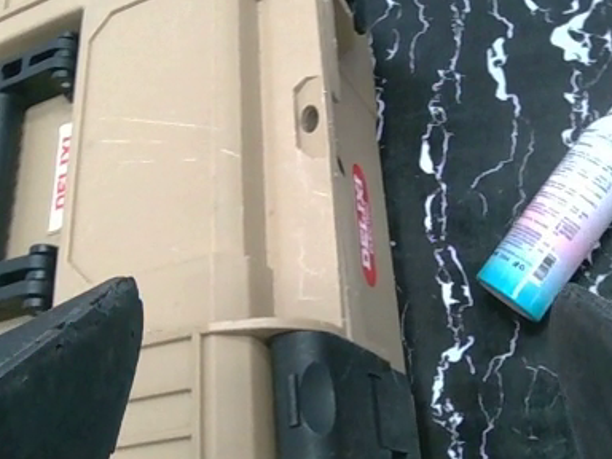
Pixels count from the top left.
Hey, which is nearer the camera, the spot at pixel (332, 362) or the spot at pixel (302, 26)?
The spot at pixel (332, 362) is closer to the camera.
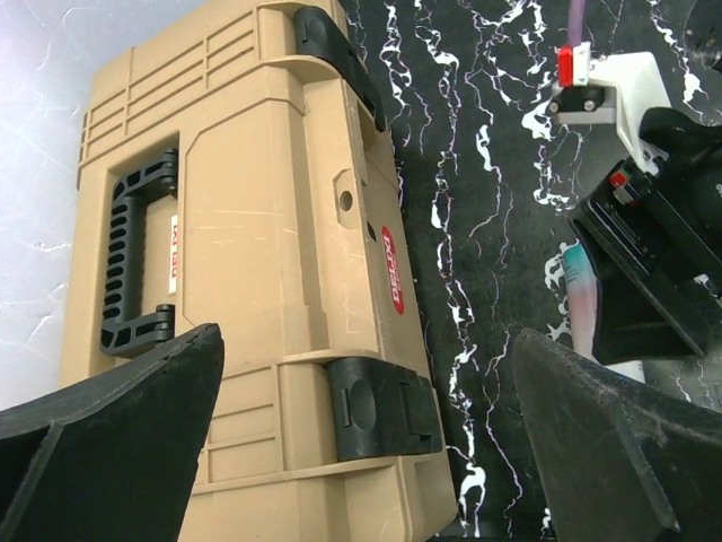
Hey, which is nearer the camera, the spot at pixel (597, 242) or the spot at pixel (477, 173)?
The spot at pixel (597, 242) is closer to the camera.
